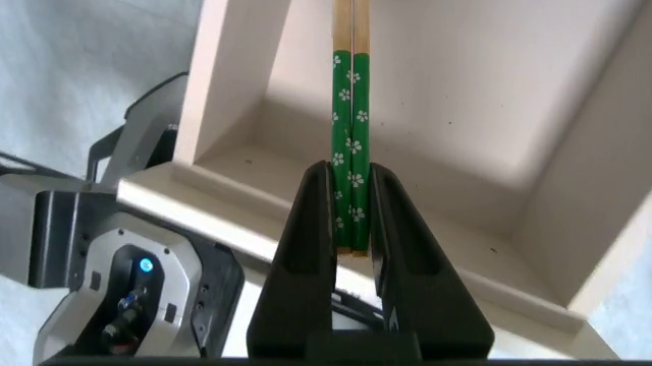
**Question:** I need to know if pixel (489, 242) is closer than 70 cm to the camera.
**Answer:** yep

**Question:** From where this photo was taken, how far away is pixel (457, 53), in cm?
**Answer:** 34.9 cm

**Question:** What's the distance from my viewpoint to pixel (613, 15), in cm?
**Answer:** 32.4 cm

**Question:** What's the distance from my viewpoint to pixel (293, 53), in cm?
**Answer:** 37.5 cm

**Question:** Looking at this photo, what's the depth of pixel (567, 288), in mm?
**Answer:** 268 mm

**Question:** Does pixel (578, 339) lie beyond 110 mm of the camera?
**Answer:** yep

